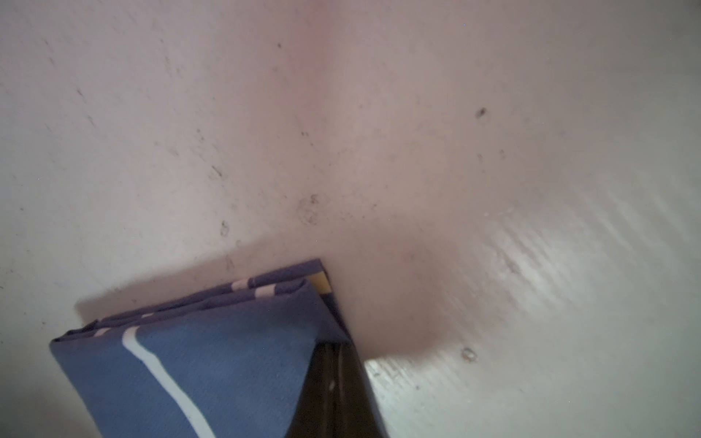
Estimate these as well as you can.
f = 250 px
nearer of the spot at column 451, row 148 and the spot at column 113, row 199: the spot at column 451, row 148
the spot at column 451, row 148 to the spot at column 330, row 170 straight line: 4 centimetres
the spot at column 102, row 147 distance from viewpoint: 11 centimetres
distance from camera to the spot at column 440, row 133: 7 centimetres
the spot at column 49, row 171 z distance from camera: 12 centimetres
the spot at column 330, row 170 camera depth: 8 centimetres
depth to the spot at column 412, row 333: 9 centimetres
